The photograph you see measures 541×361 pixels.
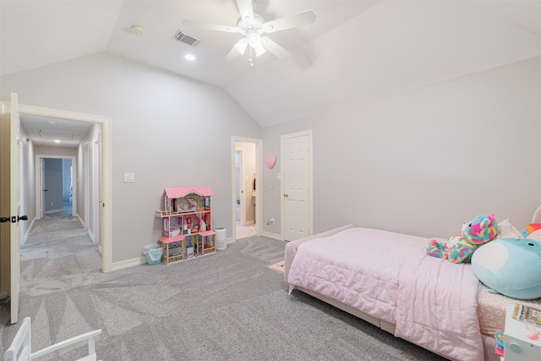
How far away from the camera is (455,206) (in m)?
2.74

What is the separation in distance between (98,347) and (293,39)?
362 centimetres

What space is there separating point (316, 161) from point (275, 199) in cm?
127

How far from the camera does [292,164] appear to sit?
457 centimetres

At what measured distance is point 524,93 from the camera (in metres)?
2.32

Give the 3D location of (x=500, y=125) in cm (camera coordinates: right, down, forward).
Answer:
(244, -58, 245)

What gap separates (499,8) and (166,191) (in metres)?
4.27

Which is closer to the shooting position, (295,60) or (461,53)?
(461,53)

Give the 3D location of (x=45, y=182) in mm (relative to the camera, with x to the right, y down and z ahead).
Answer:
(-8456, 63, 8672)

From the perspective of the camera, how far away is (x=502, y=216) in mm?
2457

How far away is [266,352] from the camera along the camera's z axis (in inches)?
67.6

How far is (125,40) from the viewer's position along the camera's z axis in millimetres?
2910

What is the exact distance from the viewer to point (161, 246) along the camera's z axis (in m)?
3.62

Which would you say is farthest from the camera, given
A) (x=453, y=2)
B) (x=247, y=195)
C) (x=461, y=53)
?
(x=247, y=195)

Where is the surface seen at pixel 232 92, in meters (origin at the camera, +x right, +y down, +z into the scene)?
(-0.76, -1.73, 4.54)

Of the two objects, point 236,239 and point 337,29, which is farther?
point 236,239

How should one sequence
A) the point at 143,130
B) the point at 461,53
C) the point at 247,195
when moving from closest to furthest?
the point at 461,53 → the point at 143,130 → the point at 247,195

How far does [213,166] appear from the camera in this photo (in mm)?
4355

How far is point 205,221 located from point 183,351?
2.51 m

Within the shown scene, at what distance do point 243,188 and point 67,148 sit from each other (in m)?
6.82

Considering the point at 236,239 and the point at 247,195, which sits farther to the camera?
the point at 247,195

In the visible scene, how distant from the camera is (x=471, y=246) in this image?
191 centimetres

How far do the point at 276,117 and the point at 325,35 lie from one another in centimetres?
199
